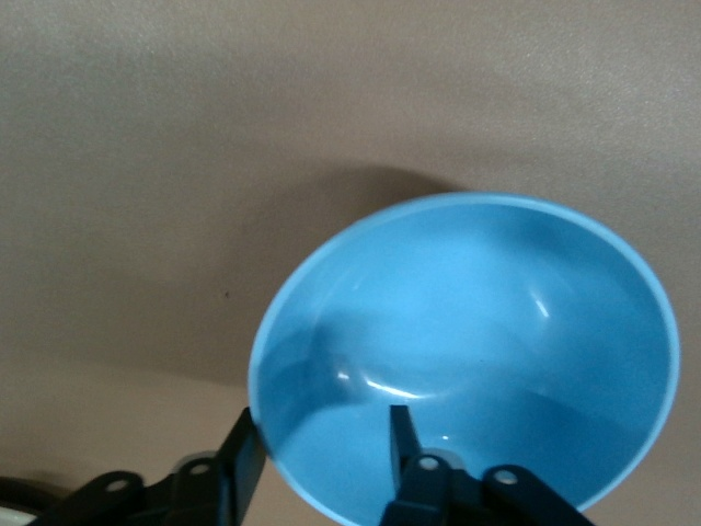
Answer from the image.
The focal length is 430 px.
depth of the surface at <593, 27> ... 145 mm
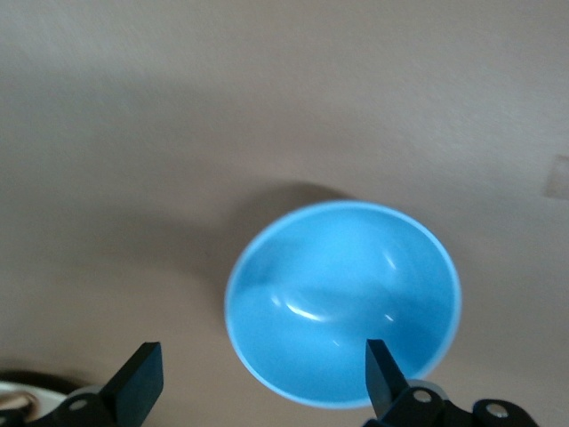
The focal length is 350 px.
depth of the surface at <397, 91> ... 216 mm
